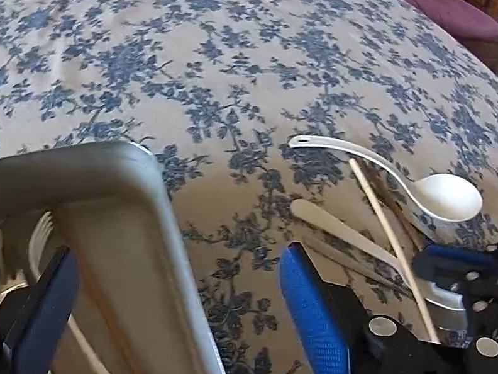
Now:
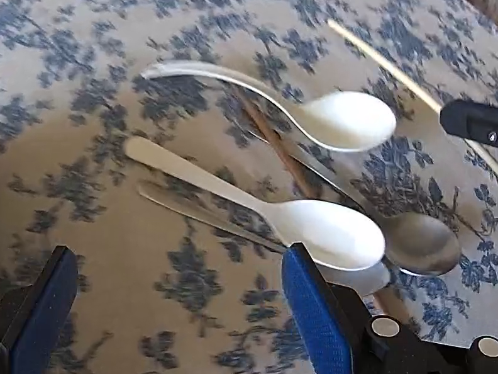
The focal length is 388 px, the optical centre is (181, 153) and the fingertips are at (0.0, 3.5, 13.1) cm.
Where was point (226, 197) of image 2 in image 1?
[370, 253]
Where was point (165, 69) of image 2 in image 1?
[306, 141]
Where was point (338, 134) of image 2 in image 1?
[442, 207]
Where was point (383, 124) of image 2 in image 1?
[473, 202]
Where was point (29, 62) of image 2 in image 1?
[172, 114]
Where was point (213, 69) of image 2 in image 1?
[345, 145]
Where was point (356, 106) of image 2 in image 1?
[453, 186]
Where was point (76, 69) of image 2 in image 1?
[224, 129]
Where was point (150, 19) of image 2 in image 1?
[277, 88]
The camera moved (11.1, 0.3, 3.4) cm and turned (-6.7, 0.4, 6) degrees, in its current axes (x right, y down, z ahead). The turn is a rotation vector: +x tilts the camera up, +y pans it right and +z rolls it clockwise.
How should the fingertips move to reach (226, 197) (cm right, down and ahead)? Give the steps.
Match in image 1: (370, 253)
Lens distortion: too large to triangulate
Estimated depth ≈ 21.0 cm
Right of the camera = (x − centre x) × depth / focal length = (226 − 181) × 21.0 / 388 = 2.4 cm
Down from the camera = (y − centre y) × depth / focal length = (197 − 153) × 21.0 / 388 = 2.4 cm
From the fingertips = (right, down, depth) − fingertips = (2.4, 2.4, 21.0) − (0.0, 3.5, 13.1) = (2.4, -1.1, 7.9) cm
Between the fingers? no
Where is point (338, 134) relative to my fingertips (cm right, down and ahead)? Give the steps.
Match in image 1: (442, 207)
Lens distortion: too large to triangulate
Estimated depth ≈ 23.0 cm
Right of the camera ≈ 9.9 cm
Down from the camera ≈ -1.2 cm
From the fingertips = (right, down, depth) − fingertips = (9.9, -1.2, 23.0) − (0.0, 3.5, 13.1) = (9.9, -4.7, 9.9) cm
Between the fingers? no
